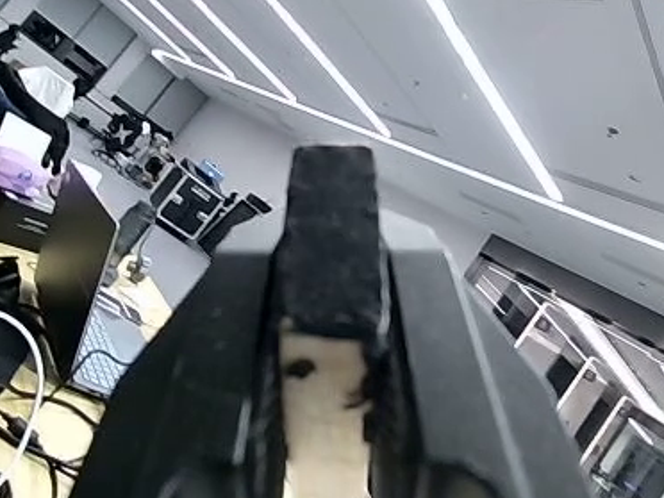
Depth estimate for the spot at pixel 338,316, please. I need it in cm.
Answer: 6.2 centimetres
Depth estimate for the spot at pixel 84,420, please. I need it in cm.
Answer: 73.4 centimetres
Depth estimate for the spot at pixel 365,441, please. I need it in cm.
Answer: 7.6 centimetres
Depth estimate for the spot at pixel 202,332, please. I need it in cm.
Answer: 6.6 centimetres
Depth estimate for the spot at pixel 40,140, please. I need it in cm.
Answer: 109.6 centimetres
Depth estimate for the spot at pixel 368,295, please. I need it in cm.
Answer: 6.5 centimetres
